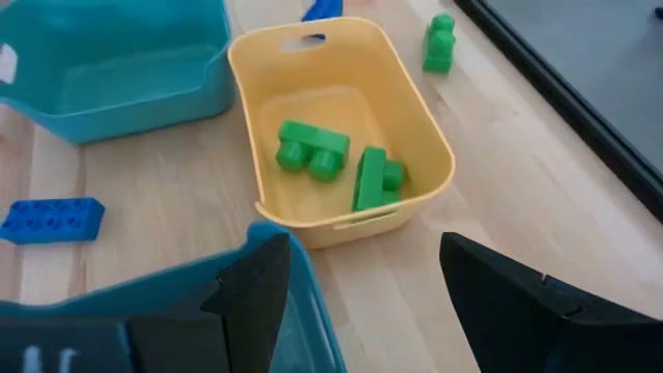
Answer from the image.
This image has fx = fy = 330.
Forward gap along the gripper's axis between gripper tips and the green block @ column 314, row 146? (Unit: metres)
~0.188 m.
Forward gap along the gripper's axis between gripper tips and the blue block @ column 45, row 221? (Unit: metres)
~0.138 m.
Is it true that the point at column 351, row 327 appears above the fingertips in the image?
No.
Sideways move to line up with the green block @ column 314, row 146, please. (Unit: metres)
Left by 0.028 m.
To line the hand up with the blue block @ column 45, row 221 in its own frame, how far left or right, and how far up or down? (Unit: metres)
Left by 0.239 m, down by 0.061 m.
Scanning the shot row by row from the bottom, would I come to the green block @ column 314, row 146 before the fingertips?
No.
